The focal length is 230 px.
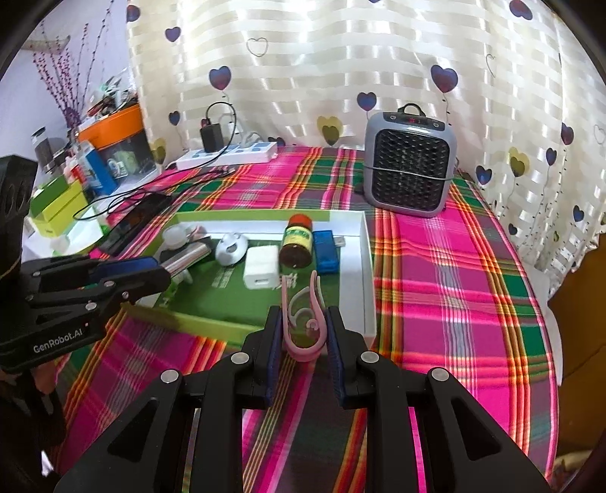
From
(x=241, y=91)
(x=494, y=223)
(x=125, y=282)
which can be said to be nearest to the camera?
(x=125, y=282)

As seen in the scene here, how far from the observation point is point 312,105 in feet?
1.457

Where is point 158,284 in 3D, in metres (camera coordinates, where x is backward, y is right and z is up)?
(-0.140, -0.099, -0.021)

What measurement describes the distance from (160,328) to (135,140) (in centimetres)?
53.8

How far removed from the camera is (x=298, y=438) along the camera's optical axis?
122mm

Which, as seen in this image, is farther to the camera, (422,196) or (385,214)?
(385,214)

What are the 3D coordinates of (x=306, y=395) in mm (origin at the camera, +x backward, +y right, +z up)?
(-146, 4, -101)

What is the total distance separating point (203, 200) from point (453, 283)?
376 millimetres

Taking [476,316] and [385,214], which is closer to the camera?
[476,316]

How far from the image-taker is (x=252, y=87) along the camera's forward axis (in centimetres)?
42.8

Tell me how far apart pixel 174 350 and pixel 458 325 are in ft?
0.837

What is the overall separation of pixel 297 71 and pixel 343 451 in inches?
23.43

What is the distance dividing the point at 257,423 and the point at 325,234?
7.41 inches

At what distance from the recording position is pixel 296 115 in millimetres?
471

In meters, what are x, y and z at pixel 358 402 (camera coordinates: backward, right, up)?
(-0.065, 0.019, -0.049)

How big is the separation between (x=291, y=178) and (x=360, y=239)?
0.198 meters

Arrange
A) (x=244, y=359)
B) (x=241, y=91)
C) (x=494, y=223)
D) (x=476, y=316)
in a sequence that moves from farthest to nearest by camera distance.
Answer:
(x=241, y=91) → (x=494, y=223) → (x=476, y=316) → (x=244, y=359)

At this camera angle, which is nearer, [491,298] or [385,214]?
[491,298]

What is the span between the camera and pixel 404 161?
0.798 ft

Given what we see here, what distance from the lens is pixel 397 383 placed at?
0.062m

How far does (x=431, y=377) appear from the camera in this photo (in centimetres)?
6.2

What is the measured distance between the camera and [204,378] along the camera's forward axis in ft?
0.231

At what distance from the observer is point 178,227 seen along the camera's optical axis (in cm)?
23.8
